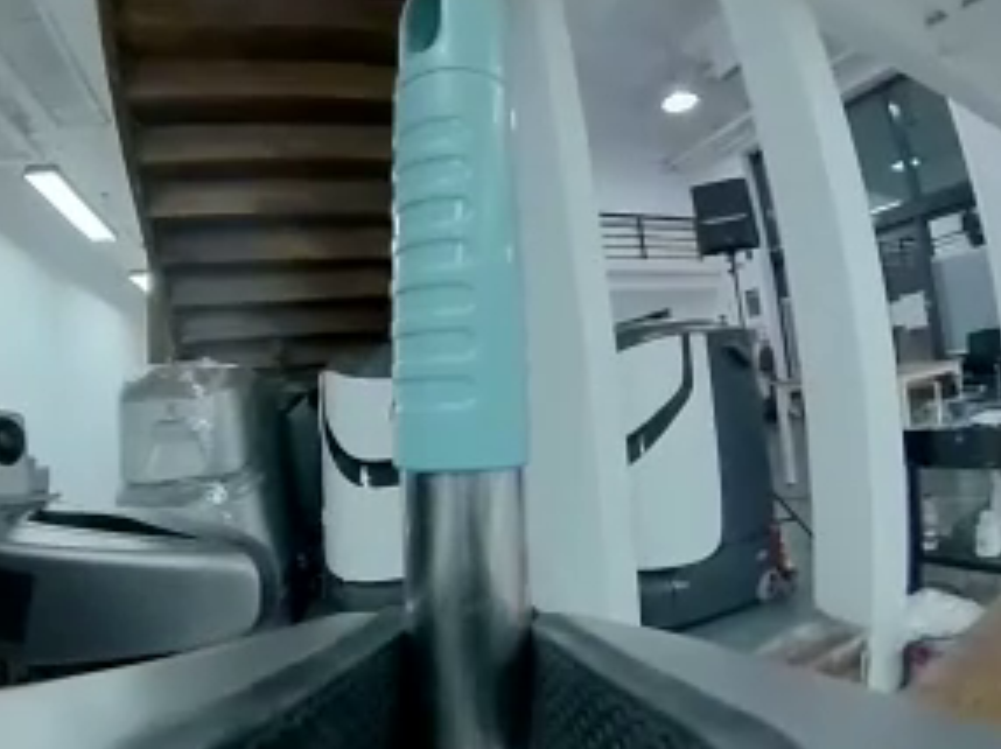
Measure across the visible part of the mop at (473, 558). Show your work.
True size ≈ 2.0 cm
Edges: (408, 561), (524, 557)
Size in pixels = √((524 - 408)² + (561 - 557)²) = 116 px
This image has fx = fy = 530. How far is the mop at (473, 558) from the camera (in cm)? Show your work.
Depth = focal length × true size / size in pixels = 530 × 2.0 / 116 = 9.1 cm
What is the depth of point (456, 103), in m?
0.09
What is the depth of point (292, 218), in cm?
235.8
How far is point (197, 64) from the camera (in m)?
1.68
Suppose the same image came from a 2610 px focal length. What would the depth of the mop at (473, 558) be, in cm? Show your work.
Depth = focal length × true size / size in pixels = 2610 × 2.0 / 116 = 45.0 cm
